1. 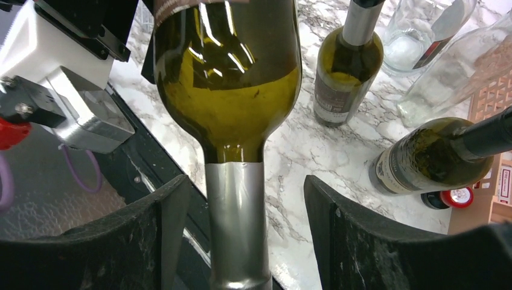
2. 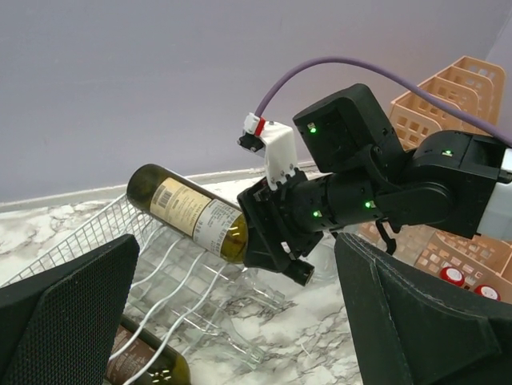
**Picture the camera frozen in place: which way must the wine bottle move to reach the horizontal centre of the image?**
right

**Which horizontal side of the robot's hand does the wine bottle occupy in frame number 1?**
right

